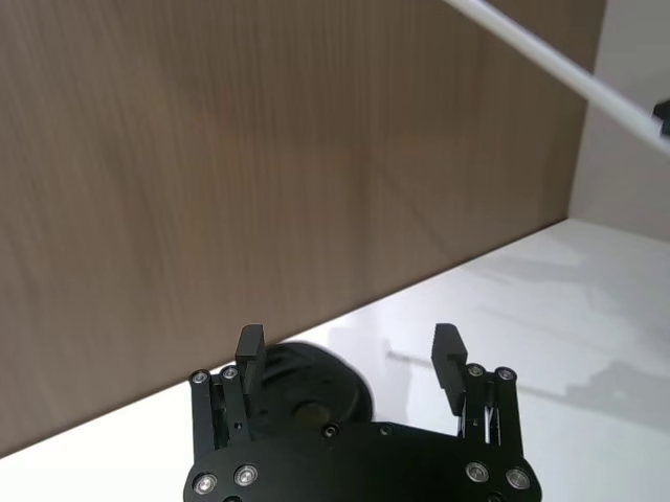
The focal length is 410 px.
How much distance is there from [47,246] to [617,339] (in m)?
0.49

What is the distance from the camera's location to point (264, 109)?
34.6 centimetres

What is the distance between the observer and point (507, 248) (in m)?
0.58

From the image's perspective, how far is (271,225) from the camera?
1.270ft

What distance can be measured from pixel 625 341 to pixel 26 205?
51.4 centimetres

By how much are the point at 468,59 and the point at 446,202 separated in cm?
16.4

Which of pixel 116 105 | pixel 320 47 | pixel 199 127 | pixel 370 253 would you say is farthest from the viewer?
pixel 370 253

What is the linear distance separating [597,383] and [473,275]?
19.5cm

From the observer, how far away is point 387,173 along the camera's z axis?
0.44 meters

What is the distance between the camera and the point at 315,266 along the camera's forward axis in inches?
17.01

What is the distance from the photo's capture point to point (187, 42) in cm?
29.8

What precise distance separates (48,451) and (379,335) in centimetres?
29.5

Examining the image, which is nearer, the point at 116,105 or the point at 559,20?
the point at 116,105

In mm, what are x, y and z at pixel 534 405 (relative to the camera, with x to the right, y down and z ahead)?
(159, 121, 325)

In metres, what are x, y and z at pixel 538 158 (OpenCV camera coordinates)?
(0.297, -0.137, 0.594)

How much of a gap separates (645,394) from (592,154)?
0.47 metres

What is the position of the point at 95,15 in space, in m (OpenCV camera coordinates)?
(-0.154, -0.154, 0.264)

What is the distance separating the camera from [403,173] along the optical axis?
0.46m

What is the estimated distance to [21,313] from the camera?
296mm

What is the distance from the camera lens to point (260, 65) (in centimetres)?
33.2

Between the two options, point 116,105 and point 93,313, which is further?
point 93,313

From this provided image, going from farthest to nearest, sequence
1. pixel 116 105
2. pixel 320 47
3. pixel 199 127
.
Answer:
1. pixel 320 47
2. pixel 199 127
3. pixel 116 105

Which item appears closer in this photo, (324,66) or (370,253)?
(324,66)
